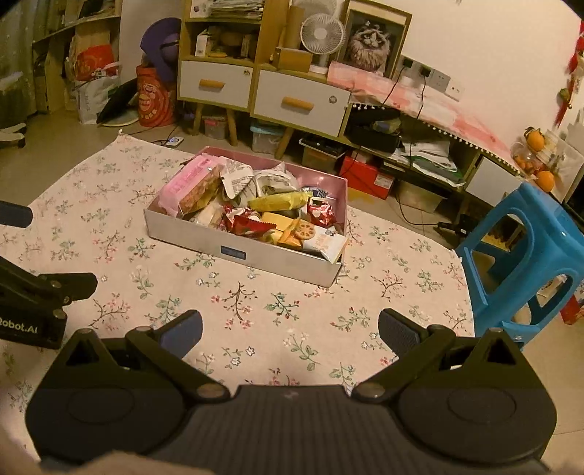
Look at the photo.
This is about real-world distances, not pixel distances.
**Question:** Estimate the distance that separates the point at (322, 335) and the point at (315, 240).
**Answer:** 0.106 m

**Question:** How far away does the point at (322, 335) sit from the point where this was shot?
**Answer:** 0.288 m

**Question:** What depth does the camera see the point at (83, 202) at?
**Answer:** 0.356 m

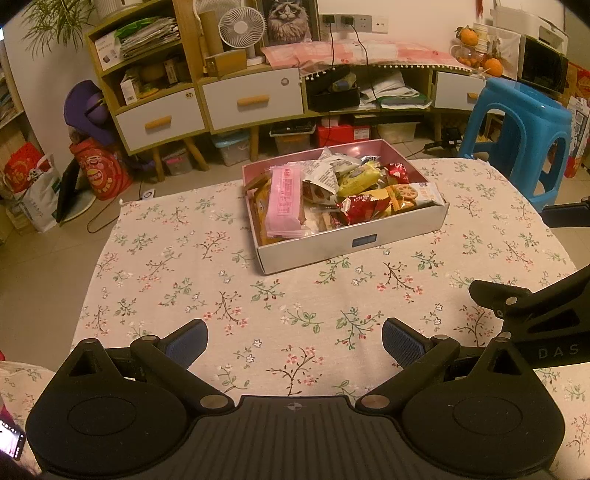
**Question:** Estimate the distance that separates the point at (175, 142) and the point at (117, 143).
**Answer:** 0.316 m

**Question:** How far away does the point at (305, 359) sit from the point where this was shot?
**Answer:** 0.259 m

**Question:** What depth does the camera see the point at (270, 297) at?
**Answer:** 0.313 m

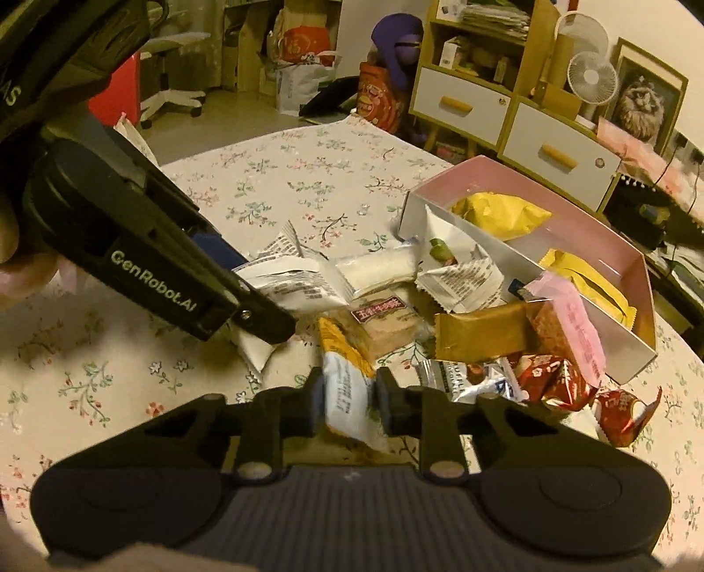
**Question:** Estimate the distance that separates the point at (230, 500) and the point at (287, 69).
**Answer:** 1.766 m

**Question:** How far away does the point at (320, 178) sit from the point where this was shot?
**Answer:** 0.361 m

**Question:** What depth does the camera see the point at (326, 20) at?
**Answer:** 1.400 m

